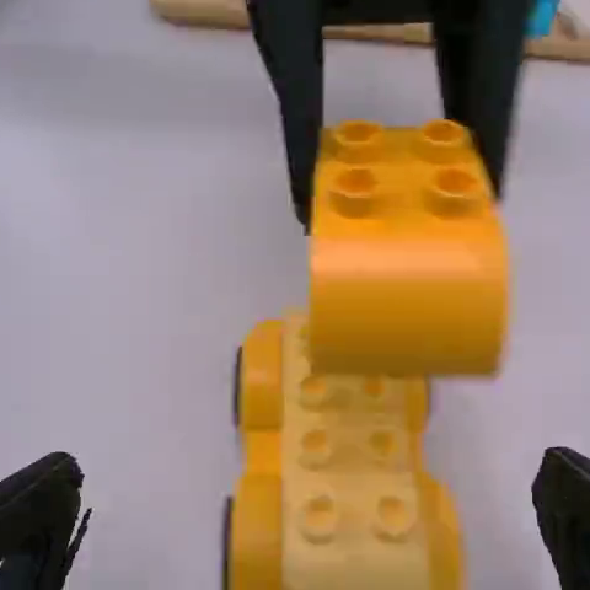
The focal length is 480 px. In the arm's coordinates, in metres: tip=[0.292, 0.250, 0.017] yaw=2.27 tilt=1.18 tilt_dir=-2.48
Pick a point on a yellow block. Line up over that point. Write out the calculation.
Yellow block: pixel (408, 263)
Where the gripper would land: (303, 509)
Error right in the picture ~ 0.012 m
Error up in the picture ~ 0.019 m
Picture right, in the arm's axes = (cos(yaw), sin(yaw)) = (cos(2.27), sin(2.27)) = (-0.644, 0.765)
Picture up, in the arm's axes = (-sin(yaw), cos(yaw)) = (-0.765, -0.644)
Move = error right * picture right + error up * picture up = 0.012 * (-0.644, 0.765) + 0.019 * (-0.765, -0.644) = (-0.022, -0.003) m
Target = tip + move = (0.292, 0.250) + (-0.022, -0.003) = (0.270, 0.247) m
Length of the move = sqrt((-0.022)**2 + (-0.003)**2) = 0.022 m
Lined up to begin with (within 0.02 m)? 0.022 >= 0.02, so no
